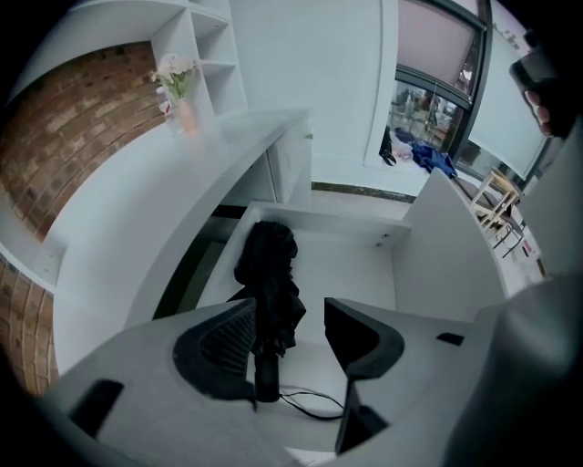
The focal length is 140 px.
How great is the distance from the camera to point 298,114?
304 mm

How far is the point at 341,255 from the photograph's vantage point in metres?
0.27

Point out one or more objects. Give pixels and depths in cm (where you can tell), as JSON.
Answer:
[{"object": "open white drawer", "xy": [356, 265], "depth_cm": 26.1}, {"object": "thin black cable", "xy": [310, 405]}, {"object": "black folded umbrella", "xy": [269, 265], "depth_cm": 19.0}]

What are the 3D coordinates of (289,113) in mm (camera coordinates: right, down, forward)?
(-8, -335, 312)

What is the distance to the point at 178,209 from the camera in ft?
0.26

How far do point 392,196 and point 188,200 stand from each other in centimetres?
147.4

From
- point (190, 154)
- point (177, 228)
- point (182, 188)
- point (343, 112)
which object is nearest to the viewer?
point (177, 228)

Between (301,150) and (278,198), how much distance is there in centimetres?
20.4

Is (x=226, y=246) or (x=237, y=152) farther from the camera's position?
(x=226, y=246)

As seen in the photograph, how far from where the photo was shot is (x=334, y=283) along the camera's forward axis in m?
0.24

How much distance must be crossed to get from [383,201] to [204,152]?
1.41 m

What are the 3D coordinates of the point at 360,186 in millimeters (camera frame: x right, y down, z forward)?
(615, -427, 1132)

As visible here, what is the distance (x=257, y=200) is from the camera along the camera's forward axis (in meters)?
0.27

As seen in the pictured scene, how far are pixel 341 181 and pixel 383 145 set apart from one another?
45.4cm

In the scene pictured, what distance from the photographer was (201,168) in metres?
0.12

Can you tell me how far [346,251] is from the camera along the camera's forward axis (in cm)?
27.7

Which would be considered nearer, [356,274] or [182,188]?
[182,188]

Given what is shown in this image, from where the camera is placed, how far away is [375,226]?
235 mm
